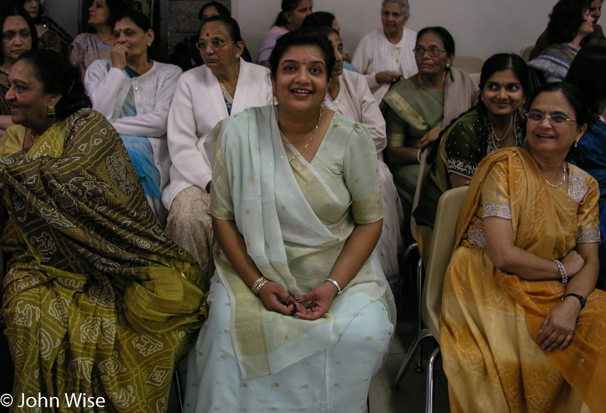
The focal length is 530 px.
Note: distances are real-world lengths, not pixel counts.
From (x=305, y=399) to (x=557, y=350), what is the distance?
81 cm

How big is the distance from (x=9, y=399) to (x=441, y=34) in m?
2.74

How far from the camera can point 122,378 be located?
178 centimetres

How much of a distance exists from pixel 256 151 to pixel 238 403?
0.84 metres

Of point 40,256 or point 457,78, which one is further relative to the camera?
point 457,78

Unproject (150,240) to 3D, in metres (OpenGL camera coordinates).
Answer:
(-0.56, -0.13, -1.95)

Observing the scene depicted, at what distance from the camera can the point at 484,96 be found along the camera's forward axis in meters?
2.38

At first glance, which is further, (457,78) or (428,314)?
(457,78)

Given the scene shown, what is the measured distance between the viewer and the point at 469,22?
14.7 feet

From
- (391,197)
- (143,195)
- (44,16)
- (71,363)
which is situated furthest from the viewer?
(44,16)

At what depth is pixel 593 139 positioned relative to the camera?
2260 mm

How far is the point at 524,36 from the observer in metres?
4.57

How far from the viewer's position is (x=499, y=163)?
1.84 m

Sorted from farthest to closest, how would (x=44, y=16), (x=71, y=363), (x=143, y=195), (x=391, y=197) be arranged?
1. (x=44, y=16)
2. (x=391, y=197)
3. (x=143, y=195)
4. (x=71, y=363)

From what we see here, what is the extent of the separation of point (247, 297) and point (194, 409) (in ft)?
1.35

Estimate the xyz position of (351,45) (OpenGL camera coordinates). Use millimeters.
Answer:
(396, 1323, -4398)

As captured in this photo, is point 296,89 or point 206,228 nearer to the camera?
point 296,89

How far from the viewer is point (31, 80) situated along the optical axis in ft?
6.55

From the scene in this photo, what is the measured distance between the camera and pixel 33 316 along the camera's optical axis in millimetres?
1766

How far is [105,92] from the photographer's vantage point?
2850 mm

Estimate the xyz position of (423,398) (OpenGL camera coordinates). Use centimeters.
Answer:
(50, -79, -220)

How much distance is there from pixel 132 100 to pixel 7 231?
1.20 meters

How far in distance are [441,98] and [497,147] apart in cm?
82
